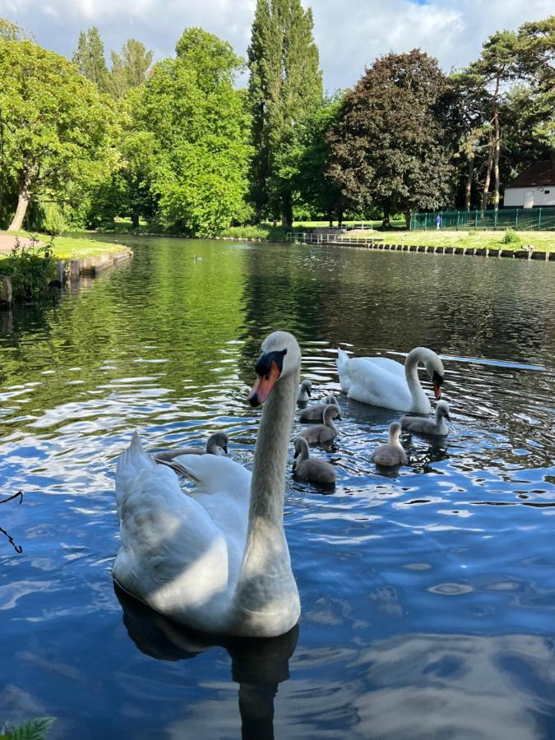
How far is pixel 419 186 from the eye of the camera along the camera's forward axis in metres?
59.8

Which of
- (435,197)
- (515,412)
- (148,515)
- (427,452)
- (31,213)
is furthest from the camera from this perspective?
(435,197)

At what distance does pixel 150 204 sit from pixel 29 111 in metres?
41.5

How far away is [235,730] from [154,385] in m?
6.83

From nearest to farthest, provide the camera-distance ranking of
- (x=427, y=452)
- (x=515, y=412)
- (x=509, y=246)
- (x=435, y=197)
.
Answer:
(x=427, y=452) < (x=515, y=412) < (x=509, y=246) < (x=435, y=197)

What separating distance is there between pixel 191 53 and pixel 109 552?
67.4 meters

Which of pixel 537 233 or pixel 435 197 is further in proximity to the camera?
pixel 435 197

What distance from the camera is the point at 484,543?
5.24 meters

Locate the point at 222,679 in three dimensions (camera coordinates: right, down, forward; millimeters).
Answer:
(-286, 1605, 3637)

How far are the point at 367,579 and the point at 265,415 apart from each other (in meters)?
1.66

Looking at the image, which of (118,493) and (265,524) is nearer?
(265,524)

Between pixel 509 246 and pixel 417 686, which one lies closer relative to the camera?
pixel 417 686

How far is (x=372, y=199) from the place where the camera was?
60469 mm

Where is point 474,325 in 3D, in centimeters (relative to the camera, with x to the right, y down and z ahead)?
(461, -105, 1644)

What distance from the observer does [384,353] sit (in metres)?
13.1

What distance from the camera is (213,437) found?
6.86 meters

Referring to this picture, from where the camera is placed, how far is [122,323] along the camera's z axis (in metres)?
15.4

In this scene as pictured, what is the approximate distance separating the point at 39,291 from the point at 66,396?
10.5 meters

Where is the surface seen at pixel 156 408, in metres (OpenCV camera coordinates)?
(-1.48, 0.47, 8.56)

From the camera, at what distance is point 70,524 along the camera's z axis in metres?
5.35

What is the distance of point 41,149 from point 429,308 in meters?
24.8

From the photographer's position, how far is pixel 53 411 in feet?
27.3

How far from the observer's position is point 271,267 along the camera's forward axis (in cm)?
3319
